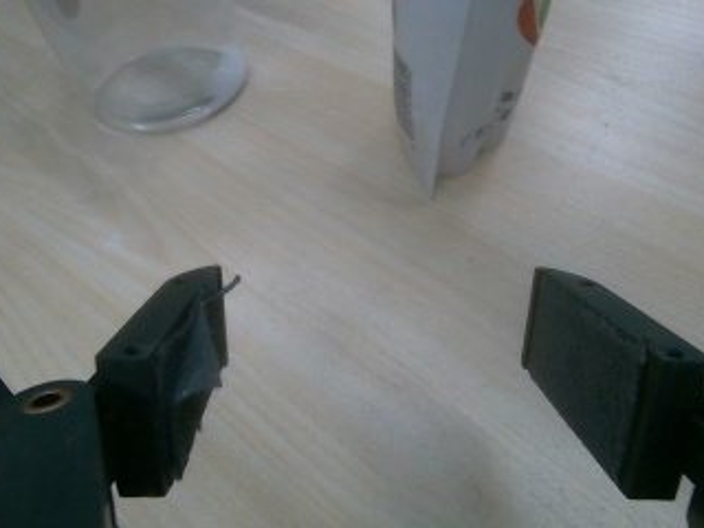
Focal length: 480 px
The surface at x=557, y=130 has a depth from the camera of 199 mm.
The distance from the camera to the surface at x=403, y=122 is 176 mm.
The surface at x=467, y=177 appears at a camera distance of 186 mm.
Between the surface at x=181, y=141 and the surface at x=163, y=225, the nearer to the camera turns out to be the surface at x=163, y=225.
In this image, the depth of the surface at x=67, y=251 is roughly 175 mm.
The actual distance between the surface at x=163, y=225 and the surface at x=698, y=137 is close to 212 mm.
